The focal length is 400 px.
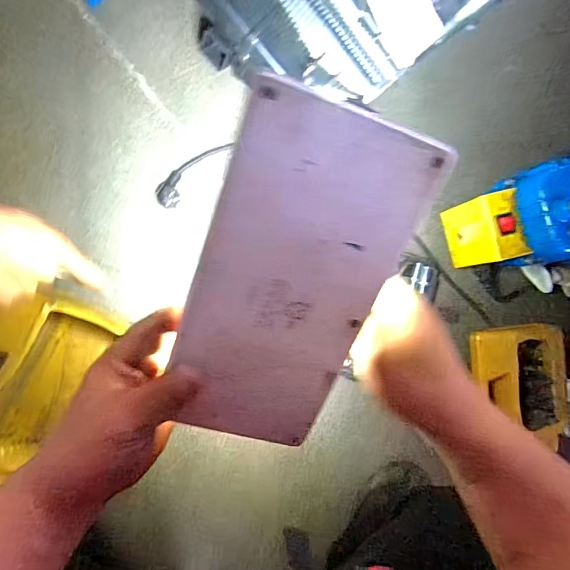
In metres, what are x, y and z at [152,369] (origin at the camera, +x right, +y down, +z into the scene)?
(-0.084, 0.053, 0.254)

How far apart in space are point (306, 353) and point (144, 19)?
2.341ft

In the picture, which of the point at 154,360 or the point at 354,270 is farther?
the point at 154,360

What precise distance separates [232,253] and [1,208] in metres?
0.277

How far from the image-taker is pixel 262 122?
7.13 inches

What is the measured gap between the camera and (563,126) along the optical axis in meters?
0.871

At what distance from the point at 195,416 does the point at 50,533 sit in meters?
0.113

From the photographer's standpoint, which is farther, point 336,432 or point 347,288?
point 336,432

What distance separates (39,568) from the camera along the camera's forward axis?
242 millimetres

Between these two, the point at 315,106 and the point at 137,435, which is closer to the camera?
the point at 315,106

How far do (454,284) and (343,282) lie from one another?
61.7 cm

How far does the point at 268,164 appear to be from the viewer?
189 millimetres

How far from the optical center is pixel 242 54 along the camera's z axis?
55.9cm

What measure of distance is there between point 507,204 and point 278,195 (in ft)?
1.793

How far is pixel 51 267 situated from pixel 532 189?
65.1 centimetres

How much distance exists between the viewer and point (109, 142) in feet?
2.189

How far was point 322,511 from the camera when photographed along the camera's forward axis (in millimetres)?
685

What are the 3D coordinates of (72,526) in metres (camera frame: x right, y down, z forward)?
(-0.135, 0.154, 0.257)

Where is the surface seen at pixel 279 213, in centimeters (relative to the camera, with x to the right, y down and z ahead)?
(-0.3, -3.5, 20.0)

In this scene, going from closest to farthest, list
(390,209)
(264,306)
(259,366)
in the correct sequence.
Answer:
1. (390,209)
2. (264,306)
3. (259,366)

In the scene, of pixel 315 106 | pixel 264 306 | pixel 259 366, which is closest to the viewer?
pixel 315 106

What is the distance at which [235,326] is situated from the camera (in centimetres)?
22.7

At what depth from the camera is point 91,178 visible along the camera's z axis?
0.657 meters
